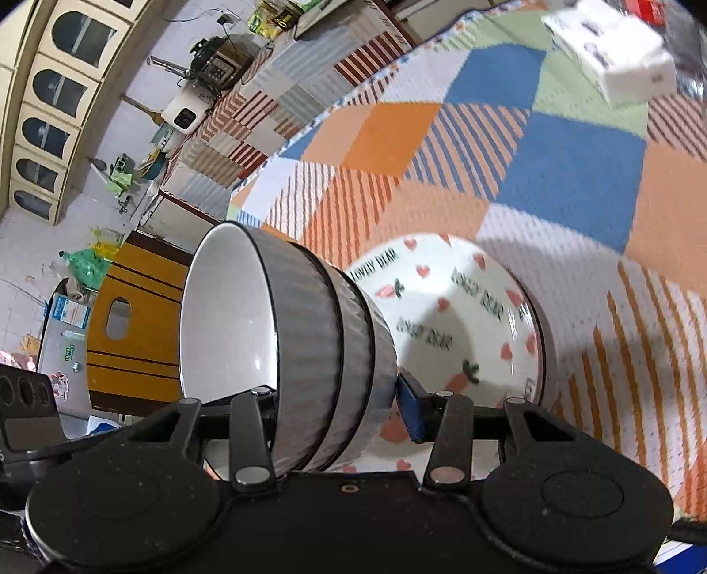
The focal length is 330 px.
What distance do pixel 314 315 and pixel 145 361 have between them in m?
0.658

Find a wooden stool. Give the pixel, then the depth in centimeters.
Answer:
(133, 327), 60.9 centimeters

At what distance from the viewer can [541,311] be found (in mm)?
211

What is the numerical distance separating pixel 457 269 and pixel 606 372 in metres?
0.132

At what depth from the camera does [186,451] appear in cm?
6.5

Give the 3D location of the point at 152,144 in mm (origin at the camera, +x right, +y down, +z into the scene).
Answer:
(-1183, -989, 1556)

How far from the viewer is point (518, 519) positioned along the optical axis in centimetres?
4.1

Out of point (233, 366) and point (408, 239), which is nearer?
point (233, 366)

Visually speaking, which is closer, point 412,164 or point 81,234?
point 412,164

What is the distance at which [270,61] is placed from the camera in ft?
3.090

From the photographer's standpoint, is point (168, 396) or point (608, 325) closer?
point (608, 325)

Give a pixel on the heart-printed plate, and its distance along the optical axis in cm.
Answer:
[464,318], 22.3 cm

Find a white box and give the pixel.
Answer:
[614, 62]

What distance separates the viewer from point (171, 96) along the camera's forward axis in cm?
132.0

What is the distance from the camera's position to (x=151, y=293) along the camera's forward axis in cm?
65.2

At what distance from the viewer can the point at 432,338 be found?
0.782 feet

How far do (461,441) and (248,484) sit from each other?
1.90 inches

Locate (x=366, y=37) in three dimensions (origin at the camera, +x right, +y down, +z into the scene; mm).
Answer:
(62, -958, 878)

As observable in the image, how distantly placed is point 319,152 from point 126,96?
5.482 ft

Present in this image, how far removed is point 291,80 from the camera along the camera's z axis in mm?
1024
